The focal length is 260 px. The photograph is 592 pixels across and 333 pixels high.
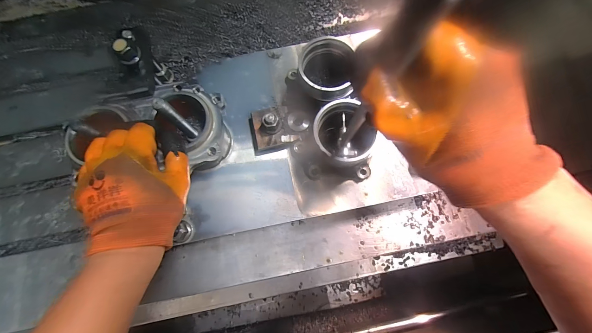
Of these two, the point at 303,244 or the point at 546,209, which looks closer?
the point at 546,209

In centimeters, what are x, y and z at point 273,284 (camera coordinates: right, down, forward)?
(-4.3, 22.8, 50.5)

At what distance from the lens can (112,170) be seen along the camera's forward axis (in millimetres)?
238

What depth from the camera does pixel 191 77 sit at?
0.443 m

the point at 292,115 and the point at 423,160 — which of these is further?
the point at 292,115

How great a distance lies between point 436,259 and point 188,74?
1.892 ft

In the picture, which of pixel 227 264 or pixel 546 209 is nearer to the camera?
pixel 546 209

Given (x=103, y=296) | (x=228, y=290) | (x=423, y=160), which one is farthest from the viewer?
(x=228, y=290)

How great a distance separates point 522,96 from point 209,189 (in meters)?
0.374

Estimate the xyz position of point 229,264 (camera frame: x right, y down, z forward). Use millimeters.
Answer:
(-106, 156, 416)

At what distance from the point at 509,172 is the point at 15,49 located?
71.6cm

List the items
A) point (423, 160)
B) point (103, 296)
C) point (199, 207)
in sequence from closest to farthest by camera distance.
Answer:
1. point (423, 160)
2. point (103, 296)
3. point (199, 207)

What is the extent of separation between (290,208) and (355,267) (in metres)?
0.218

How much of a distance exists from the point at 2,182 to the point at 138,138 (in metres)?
0.385

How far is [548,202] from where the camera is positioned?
152 mm

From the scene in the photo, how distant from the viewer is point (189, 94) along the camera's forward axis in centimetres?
34.1

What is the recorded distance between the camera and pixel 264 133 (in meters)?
0.397

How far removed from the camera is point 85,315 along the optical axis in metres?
0.198

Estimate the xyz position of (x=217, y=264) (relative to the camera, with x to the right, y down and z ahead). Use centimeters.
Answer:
(-12.6, 15.8, 41.9)

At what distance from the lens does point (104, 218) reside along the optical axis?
24.1 cm

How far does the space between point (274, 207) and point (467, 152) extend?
284 millimetres

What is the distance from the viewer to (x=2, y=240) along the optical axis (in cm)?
43.7

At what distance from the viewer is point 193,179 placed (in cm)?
40.1
